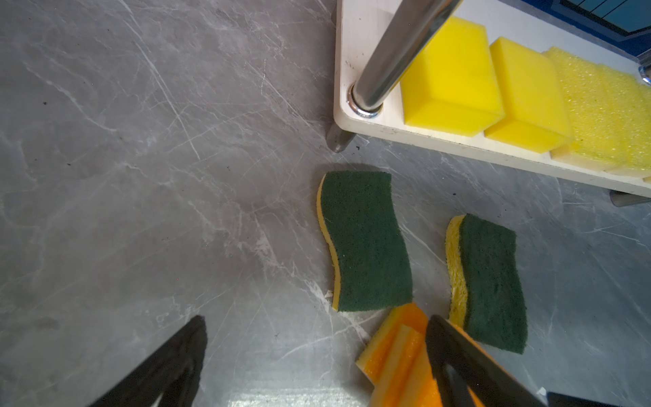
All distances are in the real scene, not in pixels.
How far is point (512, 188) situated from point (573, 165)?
6.8 cm

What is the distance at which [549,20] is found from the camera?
43.6 cm

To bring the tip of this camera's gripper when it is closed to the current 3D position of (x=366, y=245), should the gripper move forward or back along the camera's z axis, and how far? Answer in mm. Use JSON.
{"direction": "forward", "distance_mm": 99}

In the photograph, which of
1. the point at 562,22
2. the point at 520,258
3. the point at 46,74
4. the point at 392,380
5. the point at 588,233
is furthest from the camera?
the point at 562,22

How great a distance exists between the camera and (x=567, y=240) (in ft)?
0.98

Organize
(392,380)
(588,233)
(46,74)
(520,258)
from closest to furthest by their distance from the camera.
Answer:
(392,380), (46,74), (520,258), (588,233)

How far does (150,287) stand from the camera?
16.8 cm

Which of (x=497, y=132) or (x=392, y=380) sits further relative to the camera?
(x=497, y=132)

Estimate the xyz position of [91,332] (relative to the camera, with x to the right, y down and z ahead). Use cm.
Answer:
(-15.2, 8.4, 15.3)

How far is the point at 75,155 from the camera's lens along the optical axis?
0.574 ft

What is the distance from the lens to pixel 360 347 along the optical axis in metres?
0.20

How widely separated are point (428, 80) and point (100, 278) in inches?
10.52

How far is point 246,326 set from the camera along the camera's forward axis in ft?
0.58

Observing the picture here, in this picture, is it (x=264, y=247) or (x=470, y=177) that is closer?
(x=264, y=247)

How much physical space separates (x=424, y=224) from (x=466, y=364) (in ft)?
0.62

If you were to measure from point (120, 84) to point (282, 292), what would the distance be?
0.713 feet

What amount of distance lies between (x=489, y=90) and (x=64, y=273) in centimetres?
33.4

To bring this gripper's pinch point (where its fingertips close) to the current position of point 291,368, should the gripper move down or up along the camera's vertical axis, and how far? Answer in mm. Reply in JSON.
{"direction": "down", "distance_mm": 73}

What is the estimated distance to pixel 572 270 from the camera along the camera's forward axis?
289mm

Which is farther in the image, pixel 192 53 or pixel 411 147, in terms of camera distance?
pixel 411 147

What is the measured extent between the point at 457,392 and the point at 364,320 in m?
0.13

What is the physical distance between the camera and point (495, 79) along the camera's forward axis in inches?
7.22

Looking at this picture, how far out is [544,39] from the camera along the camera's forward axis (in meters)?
0.28

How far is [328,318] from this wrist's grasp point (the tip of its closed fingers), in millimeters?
111

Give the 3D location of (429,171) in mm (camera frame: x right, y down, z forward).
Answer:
(130, -30, 266)

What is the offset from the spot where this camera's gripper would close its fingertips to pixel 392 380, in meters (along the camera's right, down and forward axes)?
(0.054, 0.069, 0.068)

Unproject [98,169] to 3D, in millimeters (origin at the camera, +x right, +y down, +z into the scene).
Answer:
(-170, -22, 177)
